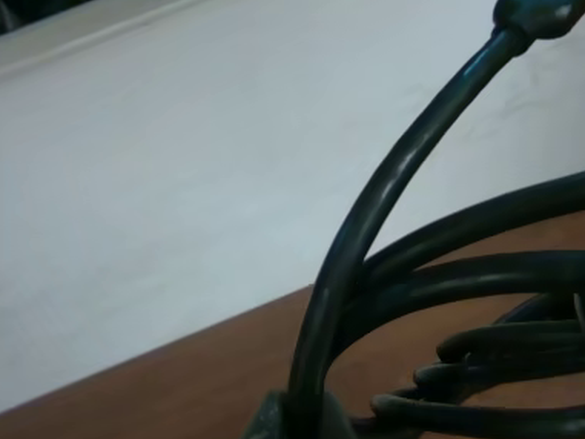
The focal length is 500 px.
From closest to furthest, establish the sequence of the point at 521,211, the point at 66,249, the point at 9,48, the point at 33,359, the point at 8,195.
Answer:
the point at 521,211
the point at 9,48
the point at 8,195
the point at 66,249
the point at 33,359

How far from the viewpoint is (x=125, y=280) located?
596 mm

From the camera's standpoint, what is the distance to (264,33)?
498 mm

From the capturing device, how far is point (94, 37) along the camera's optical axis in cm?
47.1

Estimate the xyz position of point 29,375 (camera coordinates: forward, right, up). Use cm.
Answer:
(63.0, -33.2, -19.8)

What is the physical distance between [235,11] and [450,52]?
23.7cm

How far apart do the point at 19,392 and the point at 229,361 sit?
285 mm

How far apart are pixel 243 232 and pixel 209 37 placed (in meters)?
0.221

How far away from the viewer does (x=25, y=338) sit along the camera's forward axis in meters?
0.603

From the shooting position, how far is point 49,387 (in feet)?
2.123

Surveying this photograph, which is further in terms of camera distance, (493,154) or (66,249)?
(493,154)

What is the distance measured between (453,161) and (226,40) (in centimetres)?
30.9

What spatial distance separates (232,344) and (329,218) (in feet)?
0.648

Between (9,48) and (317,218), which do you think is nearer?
(9,48)

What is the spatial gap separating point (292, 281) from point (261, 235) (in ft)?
0.278

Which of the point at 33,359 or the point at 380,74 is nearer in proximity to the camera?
the point at 380,74

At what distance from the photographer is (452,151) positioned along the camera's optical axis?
610mm

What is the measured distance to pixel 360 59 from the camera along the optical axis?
530 mm

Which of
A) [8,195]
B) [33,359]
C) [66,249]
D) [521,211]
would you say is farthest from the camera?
[33,359]

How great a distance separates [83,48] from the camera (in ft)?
1.548

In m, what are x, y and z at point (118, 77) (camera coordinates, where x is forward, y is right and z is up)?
(0.489, -0.166, 0.136)

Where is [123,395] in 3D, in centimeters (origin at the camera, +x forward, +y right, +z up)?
(60.5, -20.6, -21.5)

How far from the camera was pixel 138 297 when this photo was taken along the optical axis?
61.0 cm
